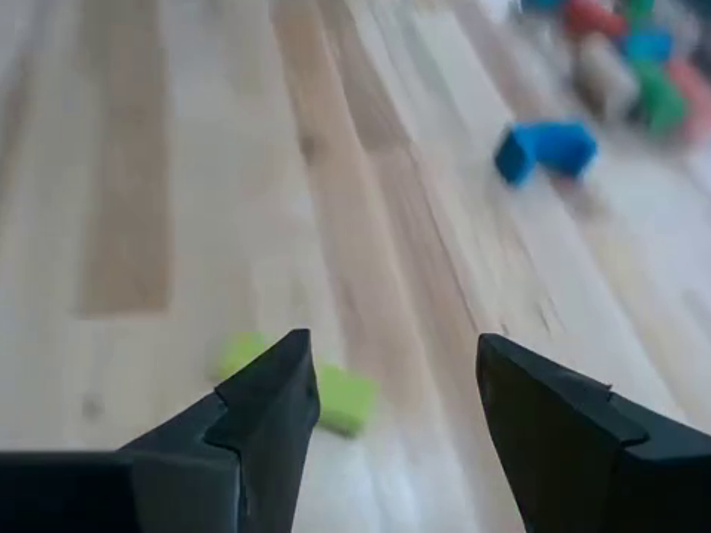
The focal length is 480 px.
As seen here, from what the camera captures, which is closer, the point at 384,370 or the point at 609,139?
the point at 384,370

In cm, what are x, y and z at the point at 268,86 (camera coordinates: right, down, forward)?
(-6.6, -13.7, 36.8)

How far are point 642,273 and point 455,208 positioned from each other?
0.420 ft

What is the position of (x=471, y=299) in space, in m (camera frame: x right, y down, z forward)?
(0.068, 0.020, 0.282)

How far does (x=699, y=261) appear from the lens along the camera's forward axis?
0.33 meters

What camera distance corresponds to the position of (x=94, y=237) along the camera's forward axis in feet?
0.89

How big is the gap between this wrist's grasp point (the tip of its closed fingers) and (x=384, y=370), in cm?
14.5

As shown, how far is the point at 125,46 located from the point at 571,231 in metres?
0.36

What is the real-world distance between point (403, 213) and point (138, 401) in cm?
18.7

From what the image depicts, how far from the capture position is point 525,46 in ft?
1.49

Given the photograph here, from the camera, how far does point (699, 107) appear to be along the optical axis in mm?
389

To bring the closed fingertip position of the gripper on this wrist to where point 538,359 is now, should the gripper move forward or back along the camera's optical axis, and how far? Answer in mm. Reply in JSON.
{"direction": "back", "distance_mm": 20}

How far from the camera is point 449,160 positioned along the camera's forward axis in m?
0.35

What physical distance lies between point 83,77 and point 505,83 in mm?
333

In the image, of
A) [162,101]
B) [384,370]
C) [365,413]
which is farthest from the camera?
[162,101]

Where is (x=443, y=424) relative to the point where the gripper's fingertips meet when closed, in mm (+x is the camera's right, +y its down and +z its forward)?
(33, 59, 128)

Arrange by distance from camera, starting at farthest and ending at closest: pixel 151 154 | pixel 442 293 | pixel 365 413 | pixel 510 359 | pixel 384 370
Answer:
pixel 151 154 > pixel 442 293 > pixel 384 370 > pixel 365 413 > pixel 510 359

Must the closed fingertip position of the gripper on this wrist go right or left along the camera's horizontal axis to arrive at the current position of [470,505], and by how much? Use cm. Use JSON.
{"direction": "right", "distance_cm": 4.2}

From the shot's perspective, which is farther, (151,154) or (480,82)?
(480,82)

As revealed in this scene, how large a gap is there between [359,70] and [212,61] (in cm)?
11.7

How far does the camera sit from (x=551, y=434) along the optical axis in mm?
73

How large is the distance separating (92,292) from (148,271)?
30 millimetres

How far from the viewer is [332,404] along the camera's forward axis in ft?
0.73

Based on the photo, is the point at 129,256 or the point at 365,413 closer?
the point at 365,413

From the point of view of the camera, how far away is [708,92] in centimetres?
39.7

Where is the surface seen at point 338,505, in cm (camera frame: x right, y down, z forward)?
(-0.7, 10.5, 21.0)

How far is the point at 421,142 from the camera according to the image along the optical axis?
1.163ft
